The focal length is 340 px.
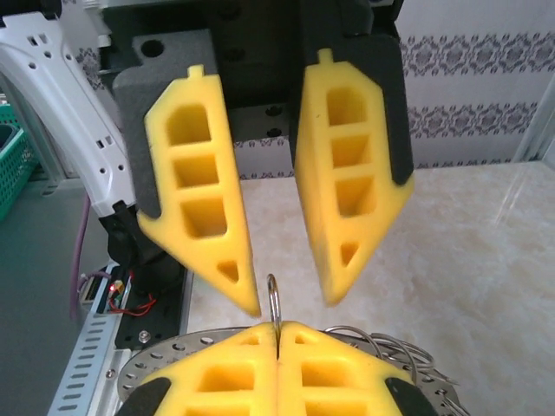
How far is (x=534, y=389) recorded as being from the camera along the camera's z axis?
0.353m

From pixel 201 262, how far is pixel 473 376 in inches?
15.65

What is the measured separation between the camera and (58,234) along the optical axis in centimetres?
55.0

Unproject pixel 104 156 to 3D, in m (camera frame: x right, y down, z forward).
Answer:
(-0.177, -0.057, 0.347)

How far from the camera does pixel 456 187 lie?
64.7 centimetres

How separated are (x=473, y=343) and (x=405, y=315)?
79mm

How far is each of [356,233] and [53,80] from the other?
355mm

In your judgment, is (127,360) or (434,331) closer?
(127,360)

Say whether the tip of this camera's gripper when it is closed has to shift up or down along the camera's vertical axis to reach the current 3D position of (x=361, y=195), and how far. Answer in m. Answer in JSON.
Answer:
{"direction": "up", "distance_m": 0.040}

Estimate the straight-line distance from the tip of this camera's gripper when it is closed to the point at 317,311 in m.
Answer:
0.355

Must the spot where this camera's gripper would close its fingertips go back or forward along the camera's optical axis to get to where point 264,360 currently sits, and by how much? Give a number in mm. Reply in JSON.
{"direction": "back", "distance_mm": 24}

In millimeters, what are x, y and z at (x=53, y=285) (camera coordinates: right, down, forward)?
(-311, 102, 468)

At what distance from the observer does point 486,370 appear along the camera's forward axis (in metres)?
0.369

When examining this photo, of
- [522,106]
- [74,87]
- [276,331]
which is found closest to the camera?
[276,331]

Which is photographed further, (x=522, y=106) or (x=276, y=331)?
(x=522, y=106)

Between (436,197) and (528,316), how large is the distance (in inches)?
10.12

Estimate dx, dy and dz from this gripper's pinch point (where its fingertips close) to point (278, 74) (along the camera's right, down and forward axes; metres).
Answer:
(0.000, -0.083, 0.023)

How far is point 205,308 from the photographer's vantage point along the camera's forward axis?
0.437 metres

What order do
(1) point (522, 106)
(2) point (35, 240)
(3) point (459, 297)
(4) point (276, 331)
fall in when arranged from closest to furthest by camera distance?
(4) point (276, 331)
(3) point (459, 297)
(2) point (35, 240)
(1) point (522, 106)

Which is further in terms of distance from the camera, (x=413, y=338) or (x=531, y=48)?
(x=531, y=48)

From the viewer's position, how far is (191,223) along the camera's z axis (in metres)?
0.091

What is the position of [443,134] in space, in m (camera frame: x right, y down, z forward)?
(0.361, -0.168, 0.738)

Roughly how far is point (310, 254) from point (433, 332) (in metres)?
0.192

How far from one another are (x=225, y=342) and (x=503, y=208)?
2.161 feet

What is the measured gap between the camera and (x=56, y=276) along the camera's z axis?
480 mm

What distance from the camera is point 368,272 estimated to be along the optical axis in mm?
483

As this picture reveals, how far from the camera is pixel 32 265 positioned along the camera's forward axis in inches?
19.57
